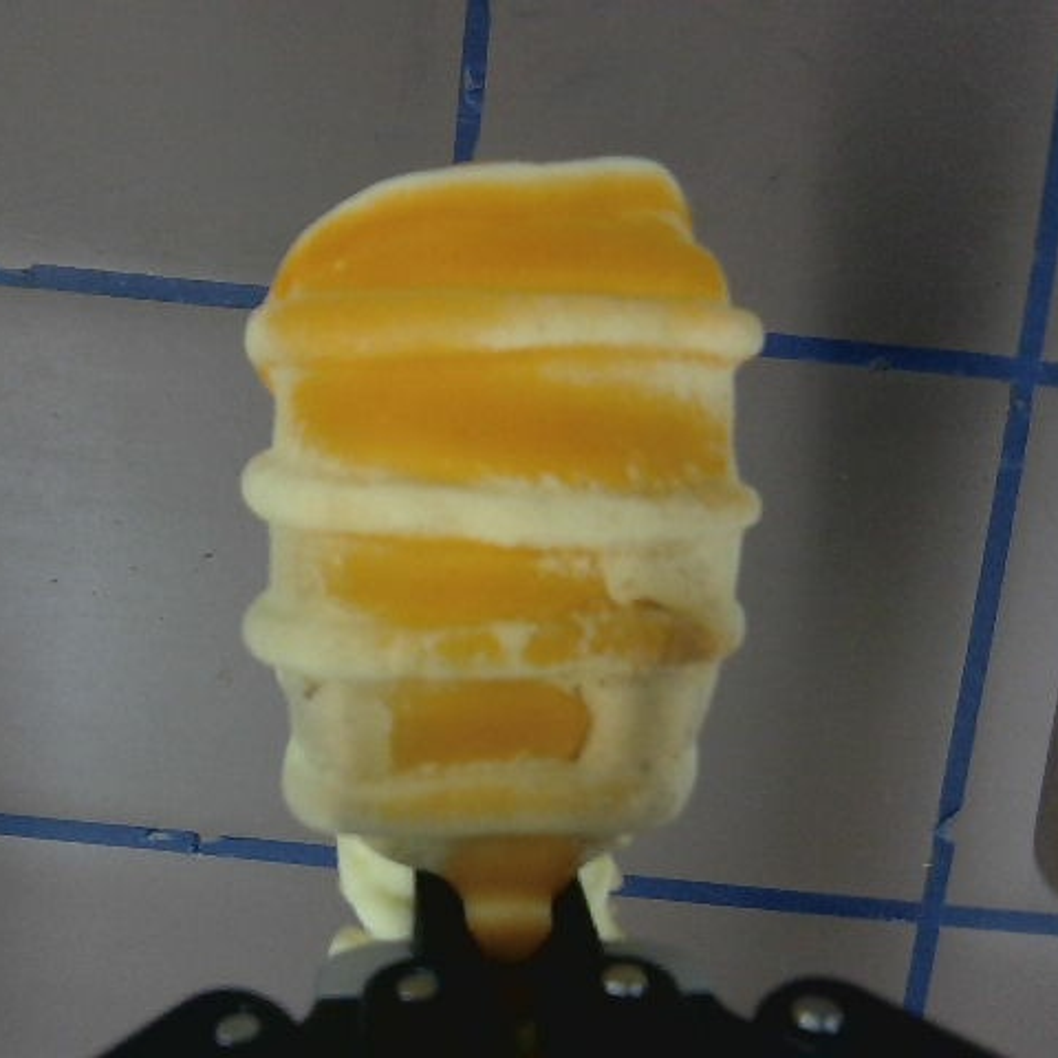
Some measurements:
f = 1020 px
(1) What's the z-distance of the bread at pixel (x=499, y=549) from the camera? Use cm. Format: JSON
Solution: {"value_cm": 13.9}
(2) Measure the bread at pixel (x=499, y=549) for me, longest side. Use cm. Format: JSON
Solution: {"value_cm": 10.9}
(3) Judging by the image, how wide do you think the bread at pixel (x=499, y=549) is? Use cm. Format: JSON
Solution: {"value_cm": 6.9}
